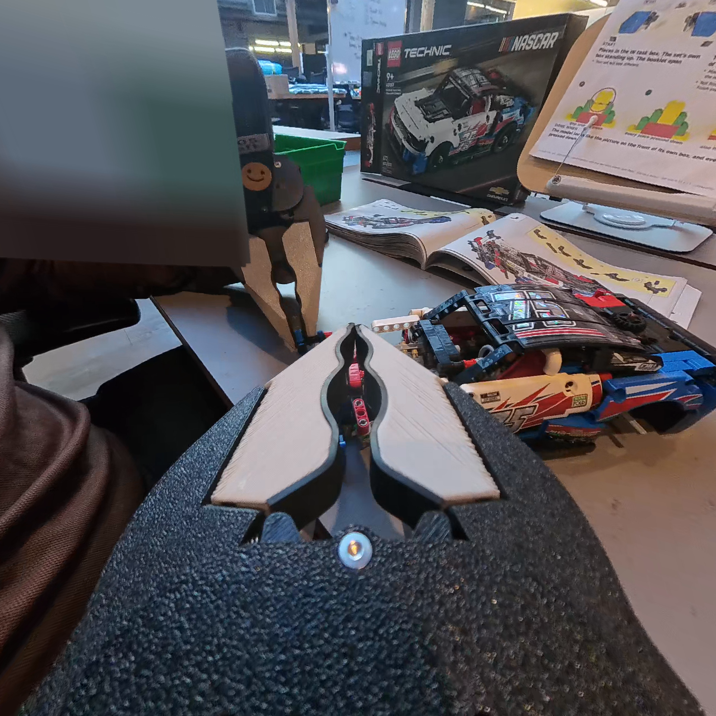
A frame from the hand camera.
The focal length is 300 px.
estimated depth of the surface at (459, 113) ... 612 mm
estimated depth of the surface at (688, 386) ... 184 mm
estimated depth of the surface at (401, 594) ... 46 mm
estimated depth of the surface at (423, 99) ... 652 mm
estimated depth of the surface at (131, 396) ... 348 mm
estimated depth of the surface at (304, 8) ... 4791 mm
